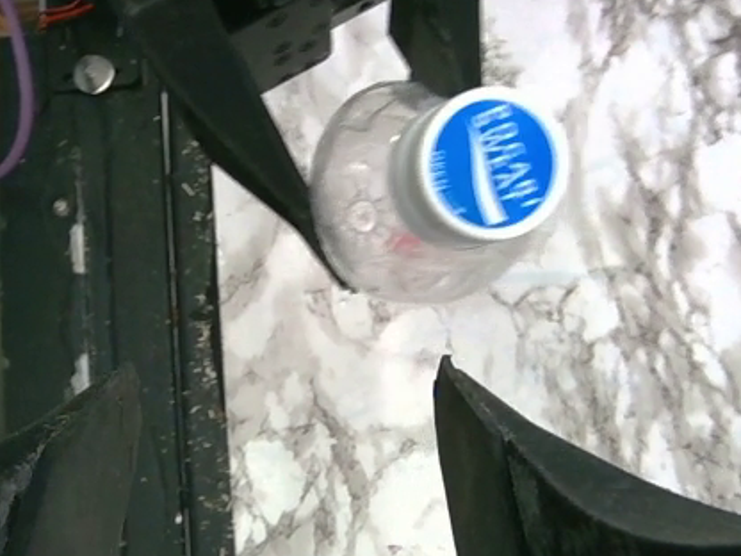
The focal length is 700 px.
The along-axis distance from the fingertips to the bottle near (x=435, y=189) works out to 18 millimeters.
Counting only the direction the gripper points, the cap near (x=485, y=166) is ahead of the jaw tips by 21 millimeters.
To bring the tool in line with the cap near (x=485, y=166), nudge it right.
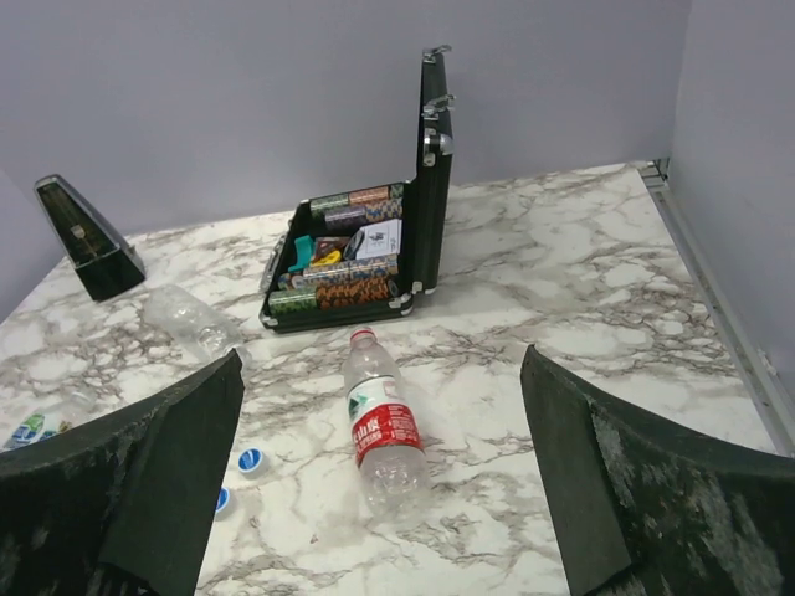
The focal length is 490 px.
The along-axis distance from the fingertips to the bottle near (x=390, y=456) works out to 93 millimeters.
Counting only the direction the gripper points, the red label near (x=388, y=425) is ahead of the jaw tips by 124 millimeters.
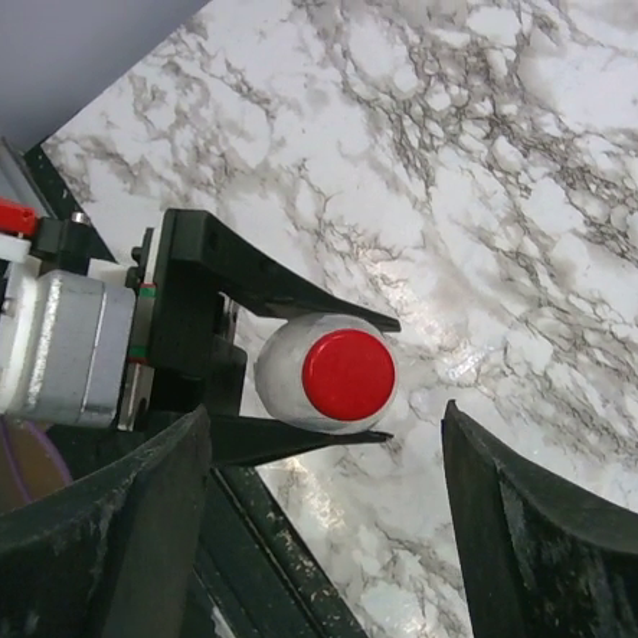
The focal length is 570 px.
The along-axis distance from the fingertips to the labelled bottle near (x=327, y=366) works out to 34 millimeters.
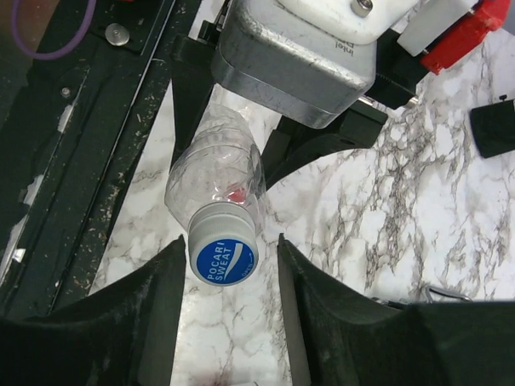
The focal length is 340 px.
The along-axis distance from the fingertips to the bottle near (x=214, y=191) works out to 33 millimeters.
